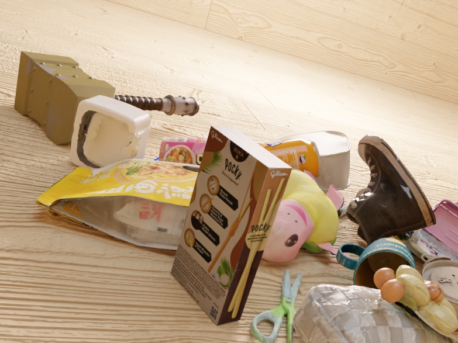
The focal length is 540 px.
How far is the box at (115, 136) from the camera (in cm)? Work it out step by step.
Edge pixels: (73, 131), (149, 131)
True size: about 11.3 cm
Apparent size = 149 - 73 = 76 px
Depth = focal length * true size / apparent size = 540 * 11.3 / 76 = 80.3 cm
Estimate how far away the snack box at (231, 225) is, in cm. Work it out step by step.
Edge pixels: (254, 141), (199, 305)
True size: about 18.6 cm
Apparent size = sqrt((254 - 199)^2 + (305 - 141)^2) = 173 px
Depth = focal length * true size / apparent size = 540 * 18.6 / 173 = 58.1 cm
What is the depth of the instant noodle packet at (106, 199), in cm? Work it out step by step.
Edge pixels: (37, 197), (180, 237)
True size: about 19.8 cm
Apparent size = sqrt((180 - 37)^2 + (237 - 197)^2) = 148 px
Depth = focal length * true size / apparent size = 540 * 19.8 / 148 = 72.2 cm
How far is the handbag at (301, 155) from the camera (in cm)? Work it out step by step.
Edge pixels: (260, 145), (350, 145)
True size: about 17.7 cm
Apparent size = 350 - 260 = 90 px
Depth = focal length * true size / apparent size = 540 * 17.7 / 90 = 106.2 cm
